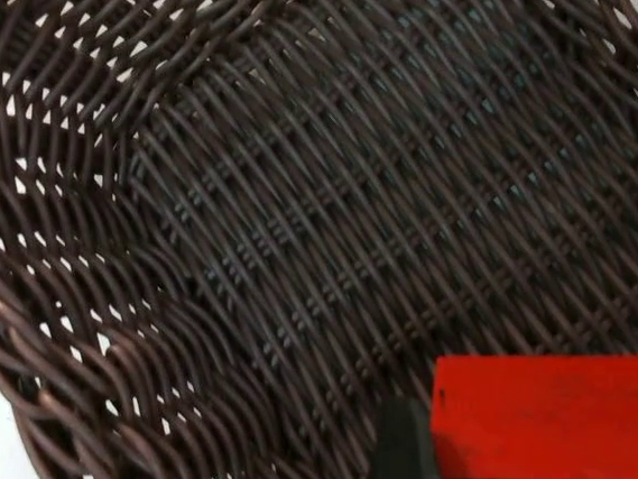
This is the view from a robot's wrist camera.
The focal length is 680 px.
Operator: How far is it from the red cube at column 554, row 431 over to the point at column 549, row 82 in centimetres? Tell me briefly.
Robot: Around 10.8 cm, point to point.
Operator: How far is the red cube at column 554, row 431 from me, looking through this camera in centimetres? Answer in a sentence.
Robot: It's about 11.6 cm away.
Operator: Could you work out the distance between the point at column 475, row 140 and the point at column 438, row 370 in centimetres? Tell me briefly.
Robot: approx 8.2 cm
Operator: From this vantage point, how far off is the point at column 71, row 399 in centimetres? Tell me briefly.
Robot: 14.0 cm.
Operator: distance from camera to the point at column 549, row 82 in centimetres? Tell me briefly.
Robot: About 19.0 cm.
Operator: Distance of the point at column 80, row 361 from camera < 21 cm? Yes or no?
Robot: yes
